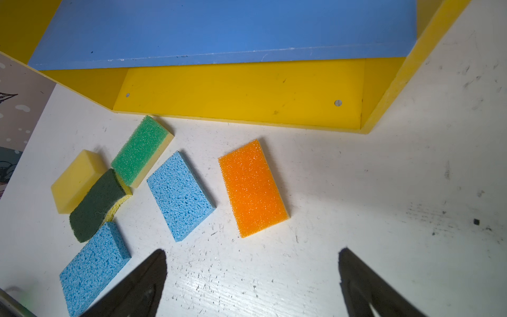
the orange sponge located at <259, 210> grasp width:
3 in.
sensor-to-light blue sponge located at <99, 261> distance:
12 in.
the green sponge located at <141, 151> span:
4 in.
